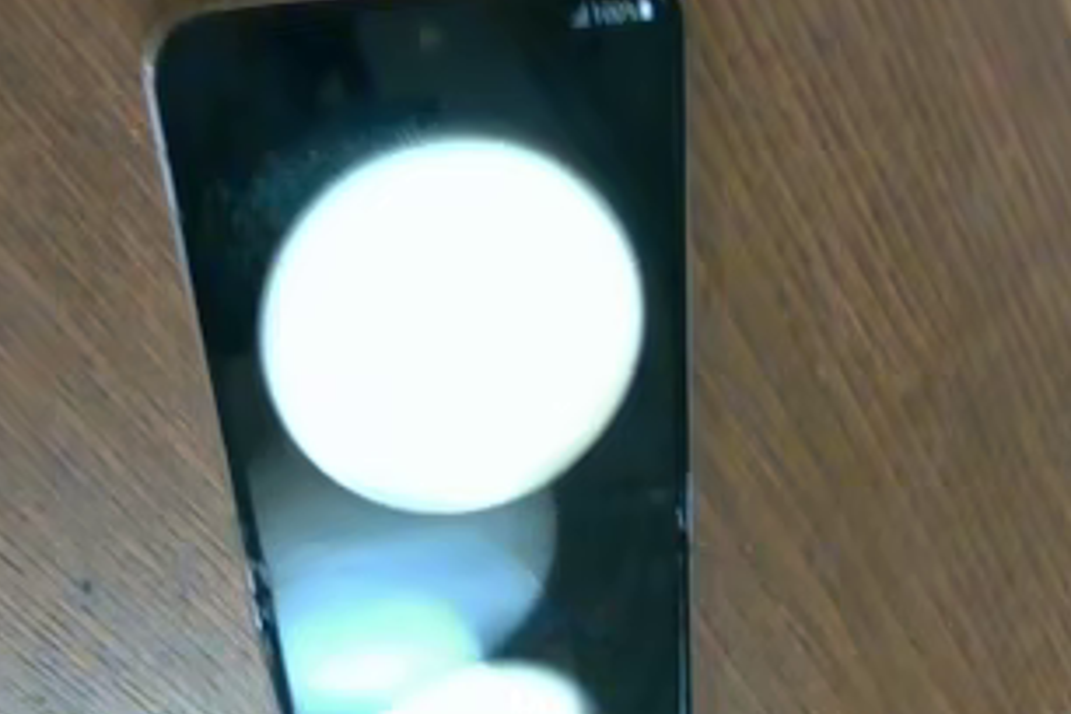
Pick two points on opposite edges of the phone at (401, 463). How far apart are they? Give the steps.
Physical span ≈ 7.1 cm
Endpoints: (234, 497), (687, 406)
Span in the image = √((687 − 234)² + (497 − 406)²) = 462 px
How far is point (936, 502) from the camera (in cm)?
21.2
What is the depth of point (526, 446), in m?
0.174
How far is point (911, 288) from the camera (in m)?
0.193
